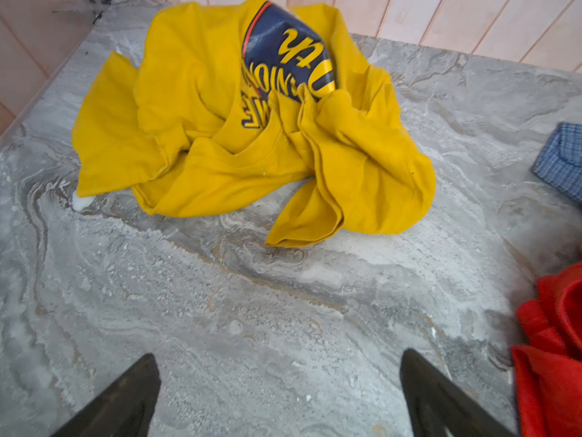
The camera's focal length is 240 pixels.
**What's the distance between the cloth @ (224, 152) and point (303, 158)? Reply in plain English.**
They're about 67 mm apart.

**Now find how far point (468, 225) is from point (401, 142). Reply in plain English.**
I'd say 113 mm.

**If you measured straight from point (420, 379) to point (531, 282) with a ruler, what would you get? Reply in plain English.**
Looks like 223 mm.

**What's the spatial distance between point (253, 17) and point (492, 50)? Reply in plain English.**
Straight line: 369 mm.

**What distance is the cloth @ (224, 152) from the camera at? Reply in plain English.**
Its depth is about 202 mm.

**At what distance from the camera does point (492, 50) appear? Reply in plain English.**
Looks like 370 mm.

